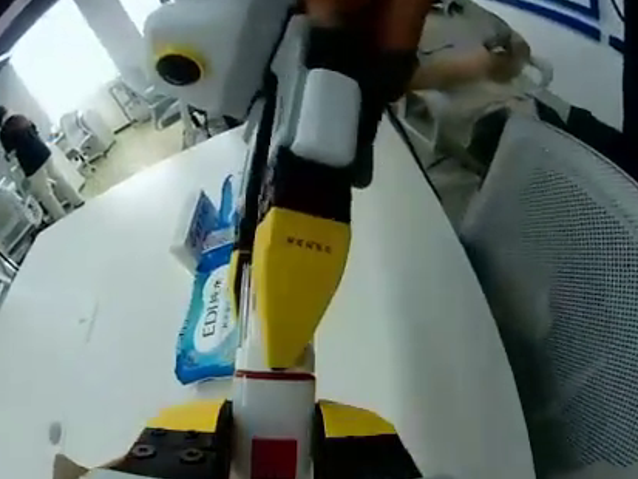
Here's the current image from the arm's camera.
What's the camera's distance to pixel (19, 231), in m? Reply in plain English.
The estimated depth of pixel (19, 231) from the camera is 1.901 metres.
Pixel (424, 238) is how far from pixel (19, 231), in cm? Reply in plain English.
distance from pixel (19, 231) to pixel (424, 238) is roughly 307.2 centimetres
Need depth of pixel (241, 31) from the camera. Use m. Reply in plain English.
In camera coordinates, pixel (241, 31) has a depth of 0.111 metres.
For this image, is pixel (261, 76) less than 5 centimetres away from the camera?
No.
